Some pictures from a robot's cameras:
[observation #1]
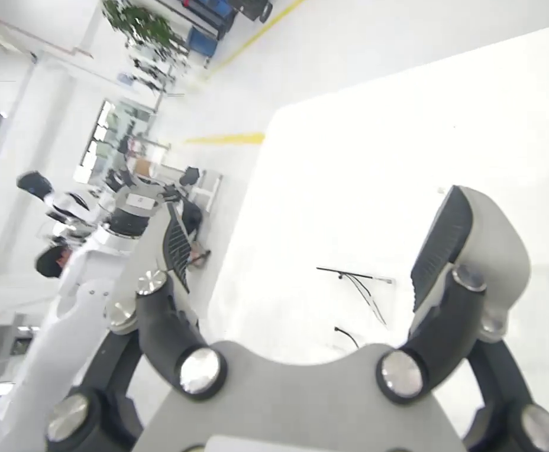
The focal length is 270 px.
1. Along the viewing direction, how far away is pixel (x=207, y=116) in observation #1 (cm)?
About 396.8 cm from the camera.
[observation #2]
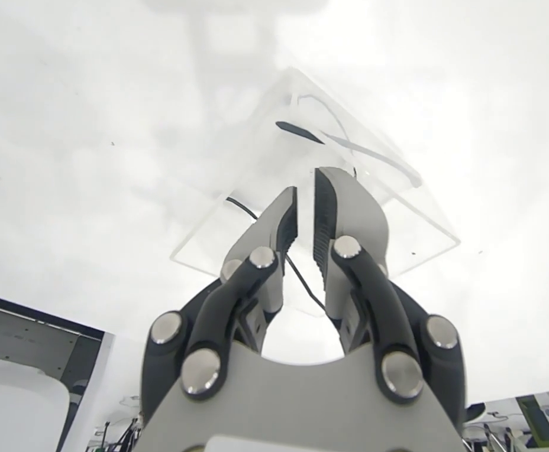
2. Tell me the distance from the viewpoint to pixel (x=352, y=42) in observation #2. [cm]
Roughly 8.9 cm.
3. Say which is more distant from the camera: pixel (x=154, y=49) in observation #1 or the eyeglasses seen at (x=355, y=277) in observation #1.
My answer is pixel (x=154, y=49) in observation #1.
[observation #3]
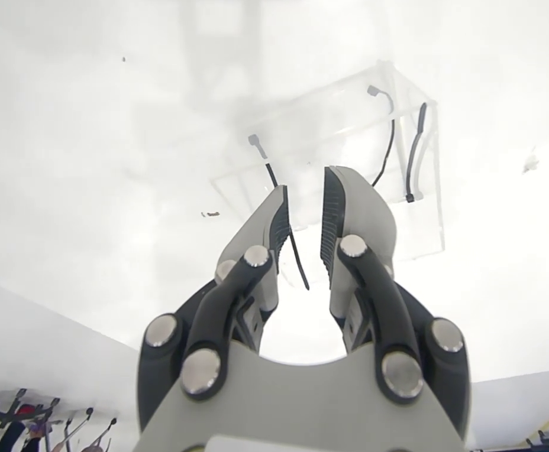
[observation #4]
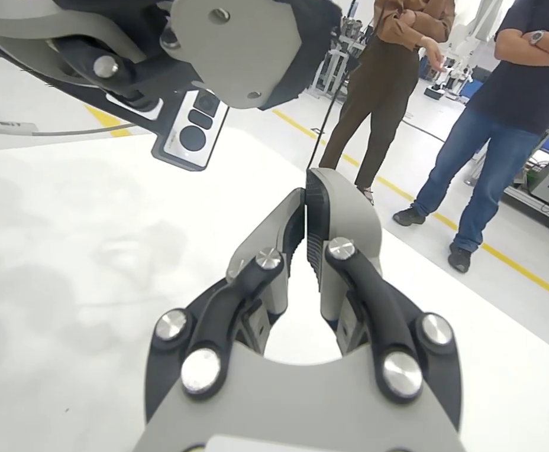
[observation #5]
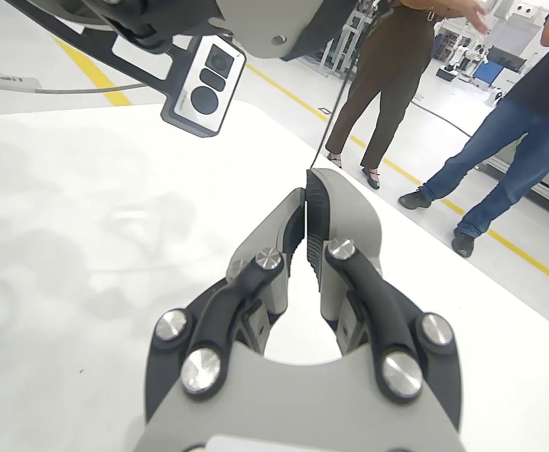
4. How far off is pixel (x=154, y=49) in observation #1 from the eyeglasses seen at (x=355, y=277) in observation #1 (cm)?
My estimate is 625.5 cm.
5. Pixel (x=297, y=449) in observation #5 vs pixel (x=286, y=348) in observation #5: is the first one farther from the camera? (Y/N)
N.
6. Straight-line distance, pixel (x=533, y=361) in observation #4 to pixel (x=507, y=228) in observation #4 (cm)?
Best guess: 235.6 cm.
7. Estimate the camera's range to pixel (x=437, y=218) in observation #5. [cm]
The depth is 165.3 cm.
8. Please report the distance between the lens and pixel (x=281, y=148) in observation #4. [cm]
It's 204.3 cm away.
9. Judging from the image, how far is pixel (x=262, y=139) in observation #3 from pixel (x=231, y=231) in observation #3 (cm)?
Around 8.0 cm, point to point.
